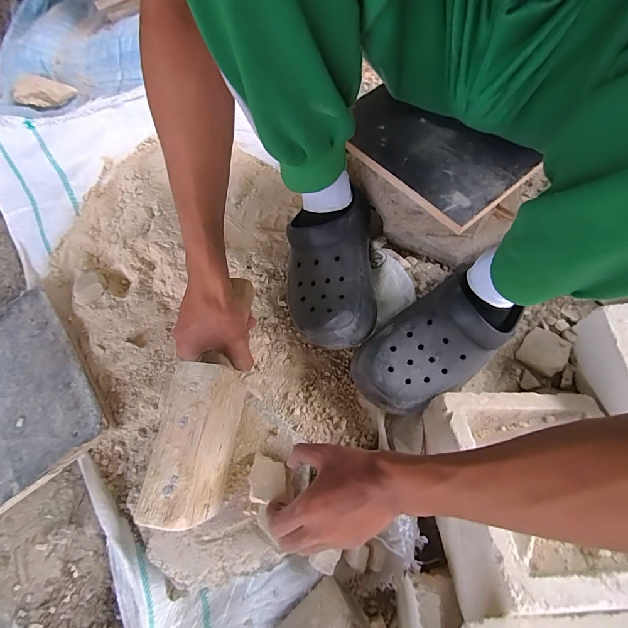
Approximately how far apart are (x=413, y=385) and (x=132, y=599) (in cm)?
38.1

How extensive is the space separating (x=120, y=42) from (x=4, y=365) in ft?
2.014

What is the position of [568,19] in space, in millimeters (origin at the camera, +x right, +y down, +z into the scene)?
(172, -200, 242)

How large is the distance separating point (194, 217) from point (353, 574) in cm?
43.1

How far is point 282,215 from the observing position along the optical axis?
570 mm

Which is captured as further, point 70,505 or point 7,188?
point 7,188

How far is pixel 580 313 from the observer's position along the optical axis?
1.628ft

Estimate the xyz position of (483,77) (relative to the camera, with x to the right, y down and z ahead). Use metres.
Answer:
(0.153, -0.214, 0.324)

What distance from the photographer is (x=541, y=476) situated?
204mm

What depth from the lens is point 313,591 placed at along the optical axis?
0.390 metres

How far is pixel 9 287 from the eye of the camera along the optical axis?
0.554 meters

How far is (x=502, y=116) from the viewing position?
14.43 inches

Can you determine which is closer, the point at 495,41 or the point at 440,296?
the point at 495,41

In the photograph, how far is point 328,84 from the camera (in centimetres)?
27.2

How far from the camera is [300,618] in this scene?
37.1cm

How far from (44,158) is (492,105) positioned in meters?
0.668

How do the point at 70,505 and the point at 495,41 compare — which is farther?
the point at 70,505

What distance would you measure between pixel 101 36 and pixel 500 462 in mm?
972

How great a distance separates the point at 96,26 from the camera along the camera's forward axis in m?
0.723

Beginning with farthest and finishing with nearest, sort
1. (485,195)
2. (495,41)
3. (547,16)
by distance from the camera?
(485,195), (495,41), (547,16)

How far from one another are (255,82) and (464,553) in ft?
1.478

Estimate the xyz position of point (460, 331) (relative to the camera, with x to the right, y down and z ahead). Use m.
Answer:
(0.172, 0.020, 0.420)

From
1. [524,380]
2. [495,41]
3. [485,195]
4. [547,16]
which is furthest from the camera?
[524,380]
